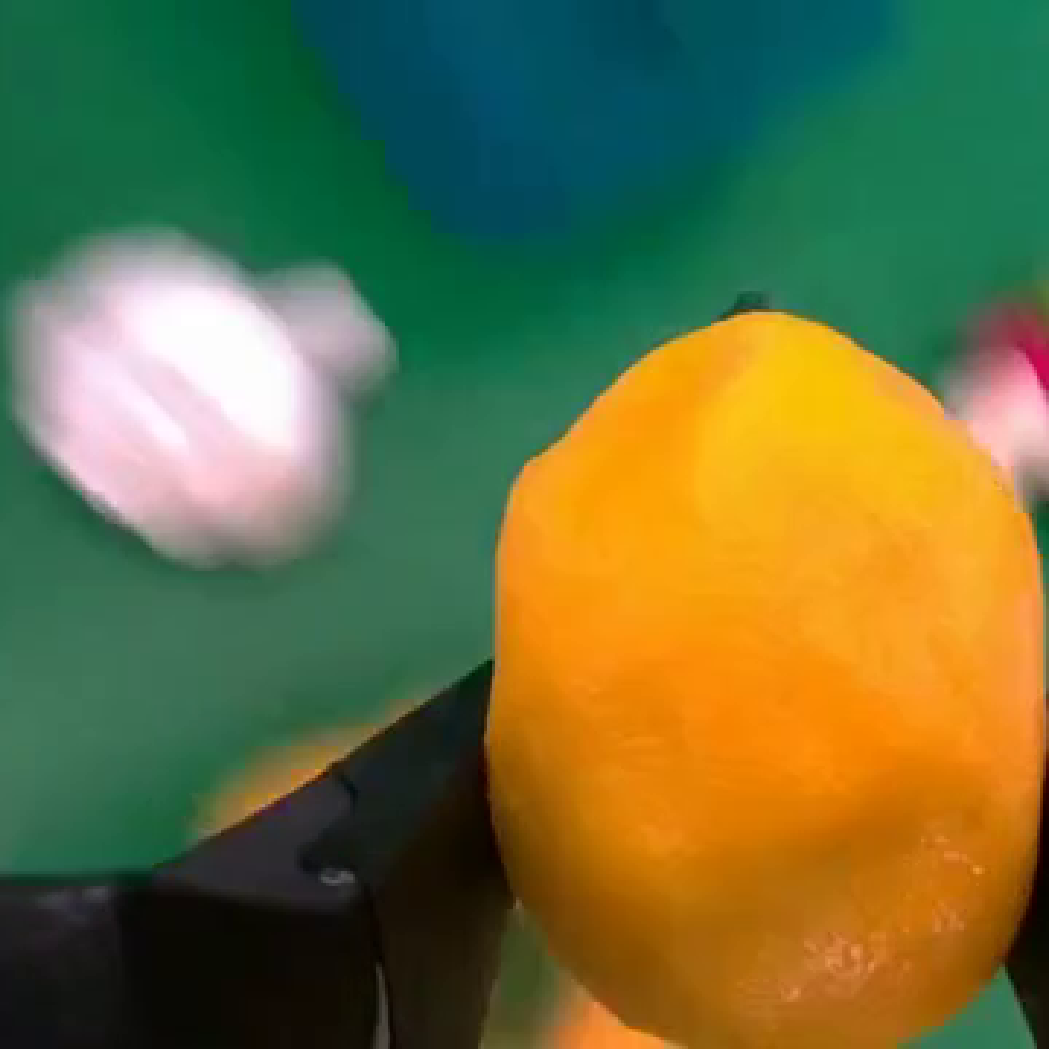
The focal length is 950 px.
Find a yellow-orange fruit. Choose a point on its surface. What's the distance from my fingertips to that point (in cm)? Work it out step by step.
Where the fingertips would meet: at (713, 698), depth ≈ 11.0 cm
Yellow-orange fruit: at (764, 686), depth ≈ 6.9 cm
Forward = object depth − fingertip depth = 6.9 − 11.0 = -4.1 cm
Right of the fingertips ≈ 0.0 cm
Down from the fingertips ≈ -0.8 cm
Distance = √(forward² + right² + down²) = √((-4.1)² + 0.0² + (-0.8)²) = 4.2 cm
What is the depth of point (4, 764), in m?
0.186
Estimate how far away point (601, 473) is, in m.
0.077
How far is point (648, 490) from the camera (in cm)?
7.4
